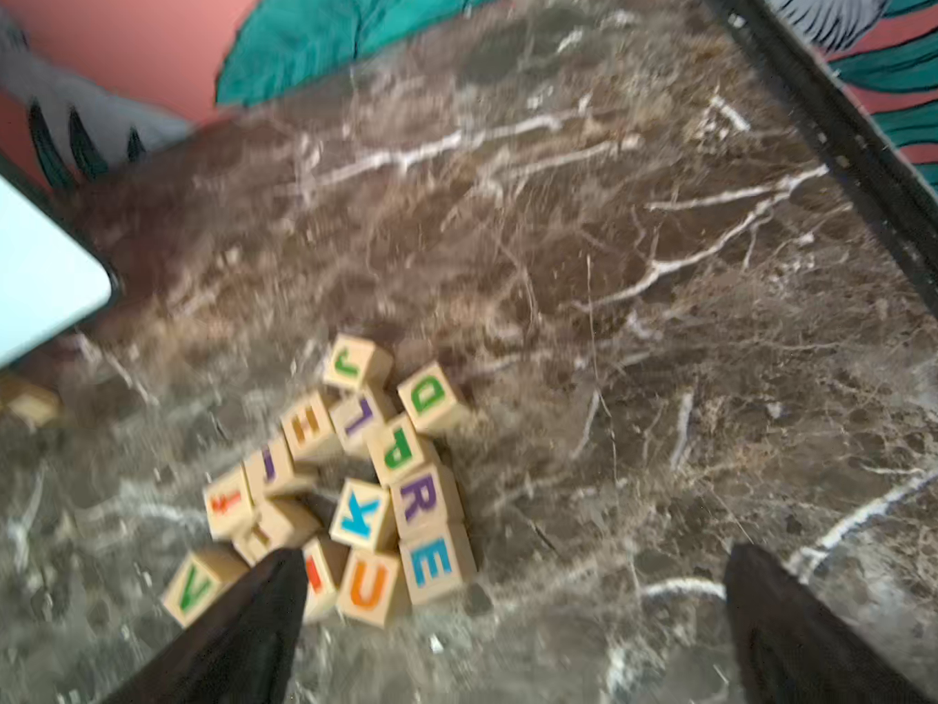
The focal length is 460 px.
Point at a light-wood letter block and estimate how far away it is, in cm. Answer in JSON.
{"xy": [375, 595], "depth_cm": 24.7}
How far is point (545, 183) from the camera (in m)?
0.361
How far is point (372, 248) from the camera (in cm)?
37.7
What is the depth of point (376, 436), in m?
0.281
